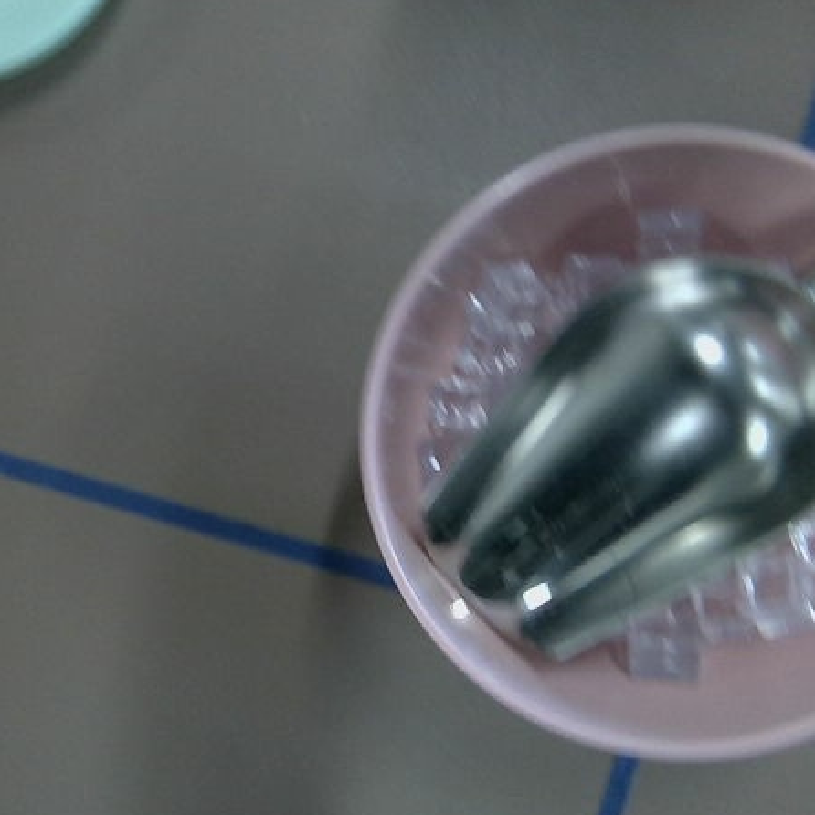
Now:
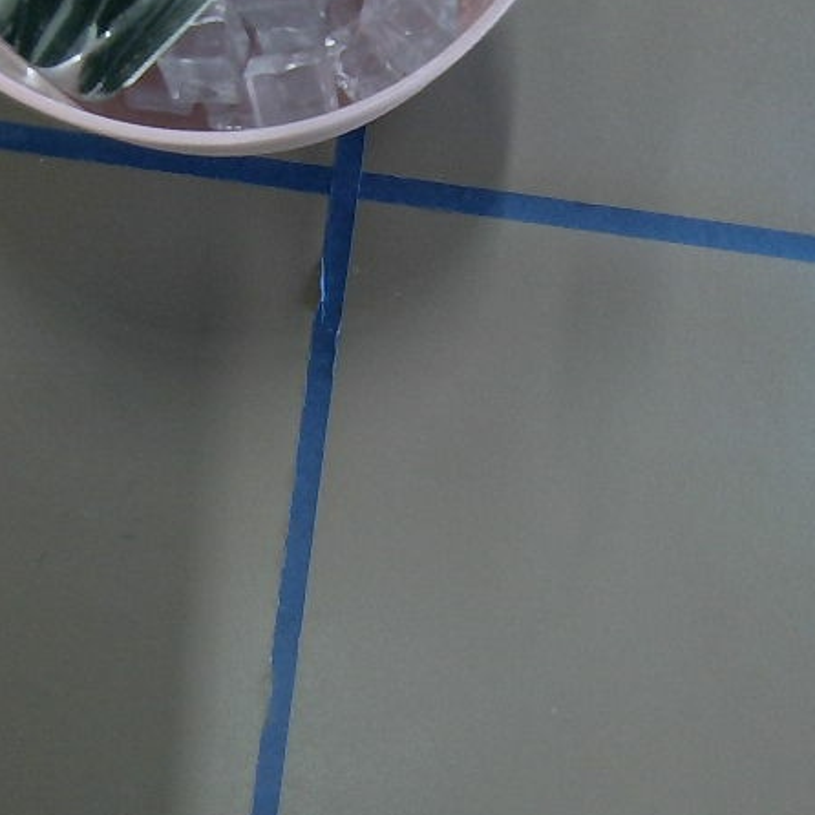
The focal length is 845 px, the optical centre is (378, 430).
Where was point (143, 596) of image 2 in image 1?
out of view
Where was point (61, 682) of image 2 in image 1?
out of view
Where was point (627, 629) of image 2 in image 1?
out of view
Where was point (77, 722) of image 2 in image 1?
out of view
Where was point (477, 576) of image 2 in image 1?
out of view
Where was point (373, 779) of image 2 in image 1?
out of view
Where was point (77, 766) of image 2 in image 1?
out of view
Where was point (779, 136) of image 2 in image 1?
out of view
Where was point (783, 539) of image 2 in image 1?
out of view
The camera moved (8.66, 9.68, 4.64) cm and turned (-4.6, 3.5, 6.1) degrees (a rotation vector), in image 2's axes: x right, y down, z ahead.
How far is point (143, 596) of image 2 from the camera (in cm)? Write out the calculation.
Match in image 1: out of view, so can't triangulate
Estimated depth ≈ 31.3 cm
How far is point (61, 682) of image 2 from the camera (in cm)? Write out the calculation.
Match in image 1: out of view, so can't triangulate
Estimated depth ≈ 31.4 cm
